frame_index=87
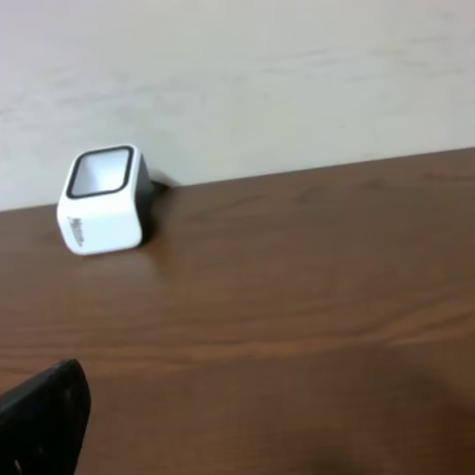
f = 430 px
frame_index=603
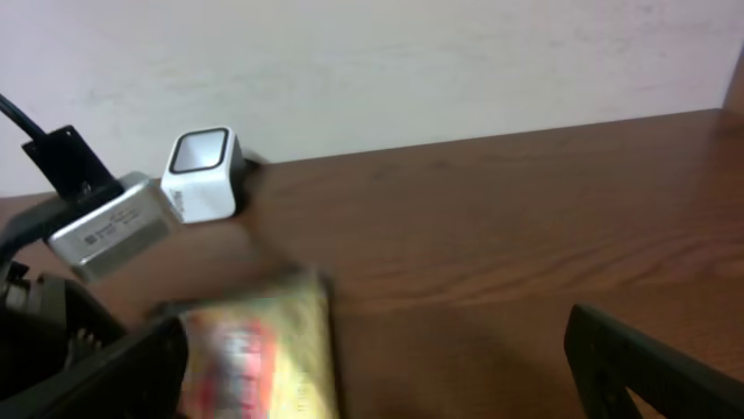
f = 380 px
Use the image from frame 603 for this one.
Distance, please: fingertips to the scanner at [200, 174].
43.2 centimeters
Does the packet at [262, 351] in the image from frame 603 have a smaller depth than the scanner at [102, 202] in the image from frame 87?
Yes
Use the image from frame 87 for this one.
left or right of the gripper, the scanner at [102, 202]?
Left
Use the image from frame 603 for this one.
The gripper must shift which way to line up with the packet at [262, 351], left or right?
Left
